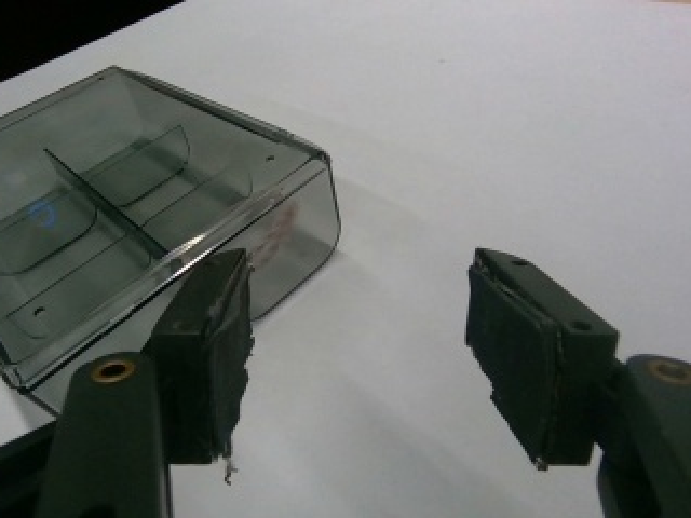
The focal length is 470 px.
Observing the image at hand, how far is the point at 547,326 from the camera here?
0.074 metres

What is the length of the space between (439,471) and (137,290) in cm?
10.5

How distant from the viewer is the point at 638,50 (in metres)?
0.288

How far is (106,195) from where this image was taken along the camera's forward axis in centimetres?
25.7

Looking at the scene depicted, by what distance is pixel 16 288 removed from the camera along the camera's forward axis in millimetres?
216

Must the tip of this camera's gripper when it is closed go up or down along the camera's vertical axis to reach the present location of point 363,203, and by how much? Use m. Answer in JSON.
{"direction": "up", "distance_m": 0.033}

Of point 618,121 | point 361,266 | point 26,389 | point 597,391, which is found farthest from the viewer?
point 618,121

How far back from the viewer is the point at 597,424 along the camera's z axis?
0.073 m

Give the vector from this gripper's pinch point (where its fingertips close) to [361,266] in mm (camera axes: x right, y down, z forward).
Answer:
(4, -3, 85)

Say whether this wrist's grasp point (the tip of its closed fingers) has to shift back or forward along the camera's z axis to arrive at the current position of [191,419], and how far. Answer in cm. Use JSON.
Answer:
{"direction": "back", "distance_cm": 4.4}

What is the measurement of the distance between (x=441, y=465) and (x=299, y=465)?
0.142 feet

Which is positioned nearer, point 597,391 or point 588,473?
point 597,391

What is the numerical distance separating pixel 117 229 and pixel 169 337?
187mm

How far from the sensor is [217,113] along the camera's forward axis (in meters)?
0.216

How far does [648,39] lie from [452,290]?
0.235 metres

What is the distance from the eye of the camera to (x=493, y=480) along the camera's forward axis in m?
0.135

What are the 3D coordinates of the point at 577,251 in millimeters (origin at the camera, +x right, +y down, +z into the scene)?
(90, -3, 186)

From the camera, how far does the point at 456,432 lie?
0.146m

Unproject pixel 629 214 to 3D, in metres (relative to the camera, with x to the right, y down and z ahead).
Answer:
(0.115, -0.018, 0.195)

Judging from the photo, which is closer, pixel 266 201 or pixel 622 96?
pixel 266 201

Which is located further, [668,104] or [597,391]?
[668,104]

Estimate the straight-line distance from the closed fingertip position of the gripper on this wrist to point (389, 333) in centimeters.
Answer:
6.6

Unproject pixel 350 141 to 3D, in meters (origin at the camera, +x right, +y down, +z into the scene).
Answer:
(0.003, -0.066, 0.265)

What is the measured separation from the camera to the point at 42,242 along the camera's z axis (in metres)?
0.236

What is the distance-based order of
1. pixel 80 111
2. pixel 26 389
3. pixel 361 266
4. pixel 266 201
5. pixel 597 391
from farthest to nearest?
pixel 80 111, pixel 361 266, pixel 266 201, pixel 26 389, pixel 597 391

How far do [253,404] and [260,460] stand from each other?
0.020m

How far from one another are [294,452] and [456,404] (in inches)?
2.12
